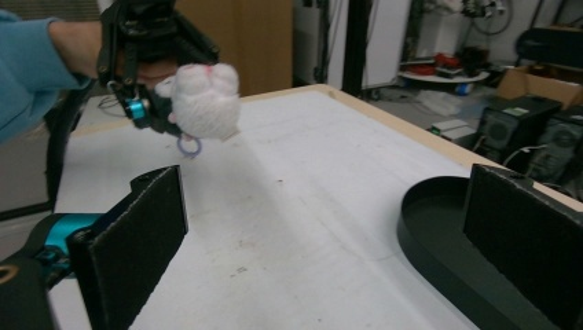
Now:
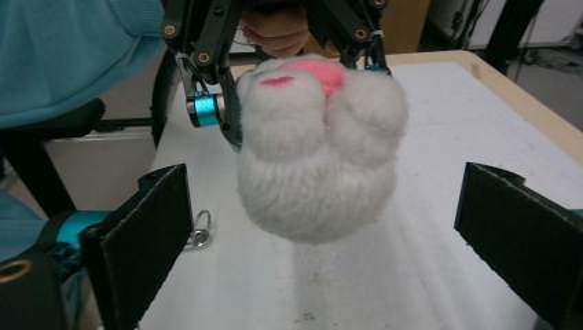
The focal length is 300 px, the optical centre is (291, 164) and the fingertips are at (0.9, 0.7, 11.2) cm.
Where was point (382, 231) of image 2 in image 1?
[286, 201]
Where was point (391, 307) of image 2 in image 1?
[303, 244]
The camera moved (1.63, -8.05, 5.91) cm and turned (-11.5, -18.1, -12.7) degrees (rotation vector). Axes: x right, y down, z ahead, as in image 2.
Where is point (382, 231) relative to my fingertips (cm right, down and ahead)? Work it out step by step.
Match in image 1: (286, 201)
Lens distortion: small
Corrected for the turn = (286, 201) rotated by (11.5, 18.1, 12.7) degrees = (381, 150)
Shift in y = 150 - 231 = -81 px
Pixels from centre = 150 - 164 = -14 px
Depth = (focal length * move down - pixels from centre * move ahead) / shift = (300 * (-8.05) - (-14) * 5.91) / (-81) = (-2415 - (-82.74)) / (-81) = -2332.26 / (-81) = 28.8 cm
Right of the camera = (x - centre x) * depth / focal length = (382 - 291) * 28.8 / 300 = 8.7 cm
Down from the camera = (y - centre y) * depth / focal length = (231 - 164) * 28.8 / 300 = 6.4 cm
Offset = (right, down, depth) - fingertips = (8.7, 6.4, 28.8) - (0.9, 0.7, 11.2) = (7.8, 5.7, 17.6) cm
Would the fingertips close on that exact spot? no
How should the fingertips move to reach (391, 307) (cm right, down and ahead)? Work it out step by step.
Match in image 1: (303, 244)
Lens distortion: small
Corrected for the turn = (303, 244) rotated by (11.5, 18.1, 12.7) degrees = (388, 196)
Shift in y = 196 - 307 = -111 px
Pixels from centre = 196 - 164 = 32 px
Depth = (focal length * move down - pixels from centre * move ahead) / shift = (300 * (-8.05) - 32 * 5.91) / (-111) = (-2415 - 189.12) / (-111) = -2604.12 / (-111) = 23.5 cm
Right of the camera = (x - centre x) * depth / focal length = (391 - 291) * 23.5 / 300 = 7.8 cm
Down from the camera = (y - centre y) * depth / focal length = (307 - 164) * 23.5 / 300 = 11.2 cm
Offset = (right, down, depth) - fingertips = (7.8, 11.2, 23.5) - (0.9, 0.7, 11.2) = (6.9, 10.5, 12.3) cm
Would the fingertips close on that exact spot? no
